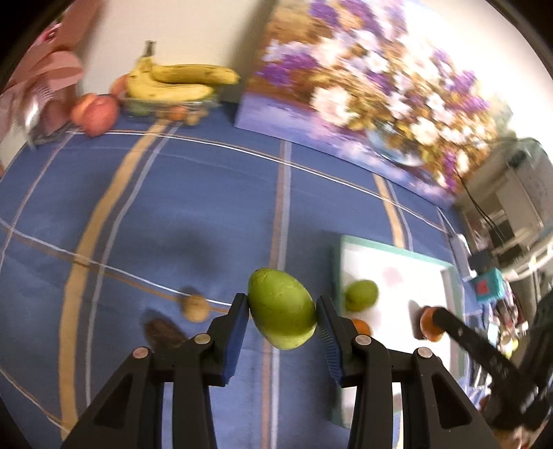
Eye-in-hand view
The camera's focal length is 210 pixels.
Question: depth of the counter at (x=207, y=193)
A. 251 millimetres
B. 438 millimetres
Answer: A.

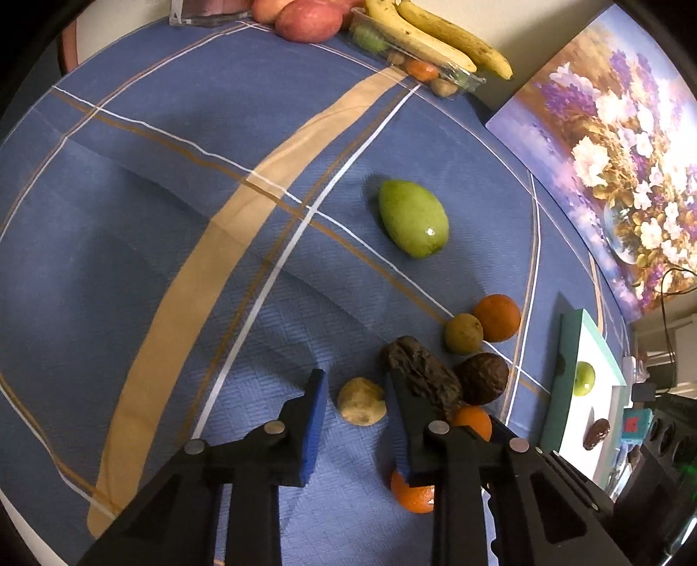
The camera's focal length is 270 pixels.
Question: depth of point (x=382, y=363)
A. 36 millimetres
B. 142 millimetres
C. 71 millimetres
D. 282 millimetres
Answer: B.

